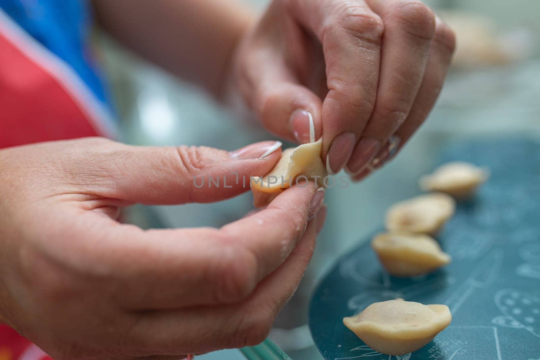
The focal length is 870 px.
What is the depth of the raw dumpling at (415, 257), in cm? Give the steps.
Endpoints: (376, 255), (448, 255)
True span ≈ 2.7 cm
Apparent span = 448 - 376 = 72 px
Depth = focal length × true span / apparent span = 870 × 2.7 / 72 = 32.6 cm
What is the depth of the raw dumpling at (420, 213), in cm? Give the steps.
Endpoints: (385, 213), (453, 213)
True span ≈ 2.8 cm
Apparent span = 453 - 385 = 68 px
Depth = focal length × true span / apparent span = 870 × 2.8 / 68 = 35.8 cm
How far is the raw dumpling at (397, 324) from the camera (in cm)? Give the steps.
Endpoints: (342, 319), (451, 319)
True span ≈ 3.6 cm
Apparent span = 451 - 342 = 109 px
Depth = focal length × true span / apparent span = 870 × 3.6 / 109 = 28.7 cm
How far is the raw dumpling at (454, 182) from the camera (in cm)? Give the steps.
Endpoints: (419, 184), (488, 172)
True span ≈ 3.2 cm
Apparent span = √((488 - 419)² + (184 - 172)²) = 70 px
Depth = focal length × true span / apparent span = 870 × 3.2 / 70 = 39.8 cm
